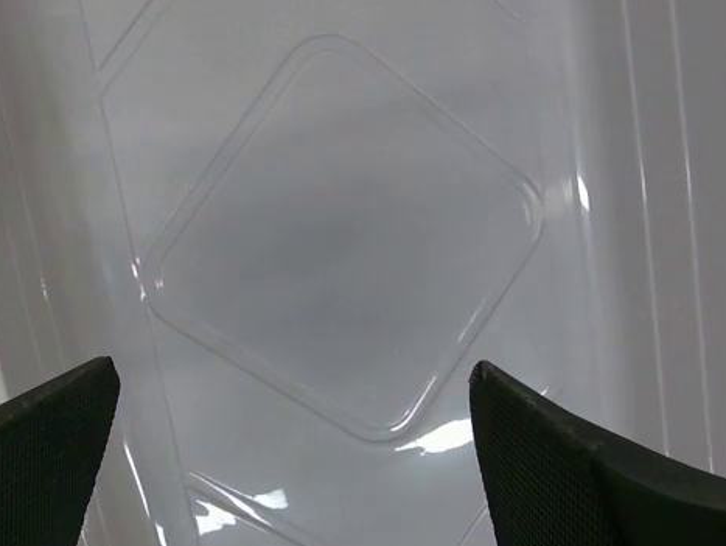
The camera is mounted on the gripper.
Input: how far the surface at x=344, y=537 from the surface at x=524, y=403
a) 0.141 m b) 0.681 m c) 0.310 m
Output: c
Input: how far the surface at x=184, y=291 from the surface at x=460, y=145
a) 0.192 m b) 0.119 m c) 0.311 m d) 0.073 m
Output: a
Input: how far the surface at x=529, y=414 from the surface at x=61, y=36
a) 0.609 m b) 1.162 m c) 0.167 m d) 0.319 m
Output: d
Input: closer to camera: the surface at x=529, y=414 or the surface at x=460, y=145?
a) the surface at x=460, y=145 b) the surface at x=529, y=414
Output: b
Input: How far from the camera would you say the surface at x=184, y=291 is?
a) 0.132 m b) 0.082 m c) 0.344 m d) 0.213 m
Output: c
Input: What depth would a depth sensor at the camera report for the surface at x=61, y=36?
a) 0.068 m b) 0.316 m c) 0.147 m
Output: b
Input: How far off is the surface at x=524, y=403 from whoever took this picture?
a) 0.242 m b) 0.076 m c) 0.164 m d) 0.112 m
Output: d
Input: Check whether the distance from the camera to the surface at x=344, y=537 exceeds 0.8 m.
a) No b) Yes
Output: a
